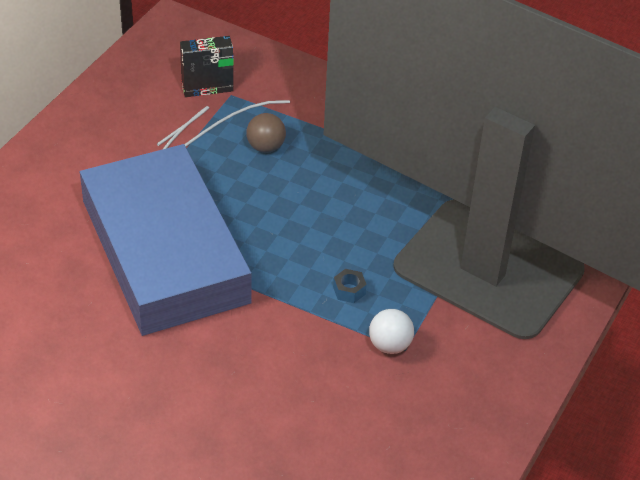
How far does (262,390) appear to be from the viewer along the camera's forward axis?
5.771ft

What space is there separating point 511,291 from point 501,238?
94 mm

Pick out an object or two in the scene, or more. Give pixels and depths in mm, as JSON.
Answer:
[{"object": "ball", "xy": [266, 133], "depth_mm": 2008}]

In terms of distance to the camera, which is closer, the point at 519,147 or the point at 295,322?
the point at 519,147

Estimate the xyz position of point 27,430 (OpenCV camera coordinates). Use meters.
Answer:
(-0.352, 0.229, 1.706)

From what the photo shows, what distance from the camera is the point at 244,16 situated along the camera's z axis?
3.774 metres

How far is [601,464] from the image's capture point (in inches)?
111.67

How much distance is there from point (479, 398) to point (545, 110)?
0.367 m

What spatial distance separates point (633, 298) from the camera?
3.141 meters

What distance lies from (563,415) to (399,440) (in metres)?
1.273

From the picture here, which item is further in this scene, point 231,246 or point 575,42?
point 231,246

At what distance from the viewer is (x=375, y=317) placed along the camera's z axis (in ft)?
5.860

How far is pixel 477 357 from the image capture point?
1.807 metres

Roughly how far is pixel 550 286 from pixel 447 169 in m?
0.213

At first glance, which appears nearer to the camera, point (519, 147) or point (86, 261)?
point (519, 147)

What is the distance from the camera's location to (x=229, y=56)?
208.7 centimetres

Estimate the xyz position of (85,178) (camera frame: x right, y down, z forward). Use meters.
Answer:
(-0.316, -0.083, 1.914)

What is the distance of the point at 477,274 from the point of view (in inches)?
74.12
